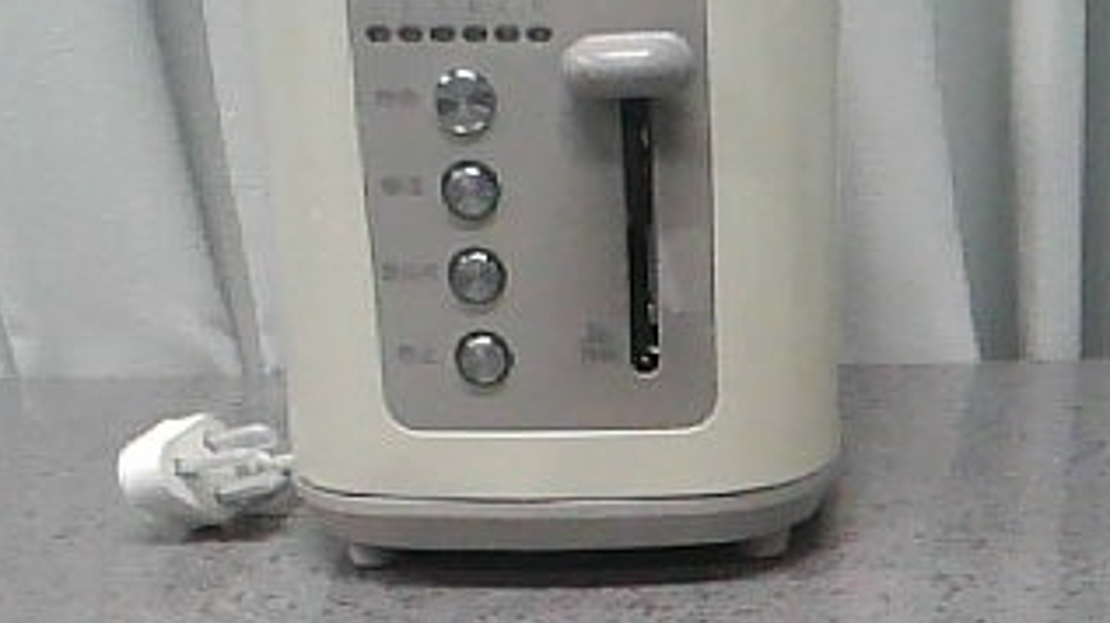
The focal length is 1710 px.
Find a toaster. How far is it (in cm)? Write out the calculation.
Pixel: (547, 50)
Endpoints: (274, 199), (835, 199)
Size in the image = 835 − 274 = 561 px
Real size ≈ 13.8 cm
Distance from the camera = focal length × real size ÷ size in the image = 1710 × 13.8 ÷ 561 = 42.1 cm
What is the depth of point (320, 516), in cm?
45.4
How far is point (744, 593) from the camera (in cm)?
45.1
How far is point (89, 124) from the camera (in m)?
0.650
